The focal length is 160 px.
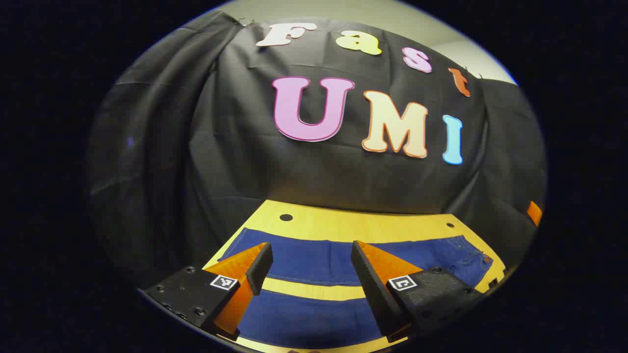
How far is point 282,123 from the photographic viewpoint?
59.3 centimetres

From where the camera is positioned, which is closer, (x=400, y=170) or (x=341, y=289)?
(x=341, y=289)

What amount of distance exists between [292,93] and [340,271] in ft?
2.363

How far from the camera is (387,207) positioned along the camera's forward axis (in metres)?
0.660

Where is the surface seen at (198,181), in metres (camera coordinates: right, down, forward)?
(-0.606, 0.015, 0.662)

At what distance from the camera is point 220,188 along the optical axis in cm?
70.0

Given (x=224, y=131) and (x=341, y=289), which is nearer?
(x=341, y=289)

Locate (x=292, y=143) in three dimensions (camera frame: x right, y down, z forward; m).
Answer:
(-0.089, -0.163, 0.620)

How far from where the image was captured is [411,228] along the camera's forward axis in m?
0.546

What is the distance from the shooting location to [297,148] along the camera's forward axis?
0.623 m

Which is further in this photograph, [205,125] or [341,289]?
[205,125]

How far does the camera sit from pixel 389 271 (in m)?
0.077

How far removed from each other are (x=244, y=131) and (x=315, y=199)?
0.475 meters

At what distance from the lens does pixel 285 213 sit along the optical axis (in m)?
0.638

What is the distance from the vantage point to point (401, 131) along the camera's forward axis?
54.4cm

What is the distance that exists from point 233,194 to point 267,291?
59.1 cm

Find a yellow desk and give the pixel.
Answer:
[343,225]

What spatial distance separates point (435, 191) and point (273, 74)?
98.3 centimetres
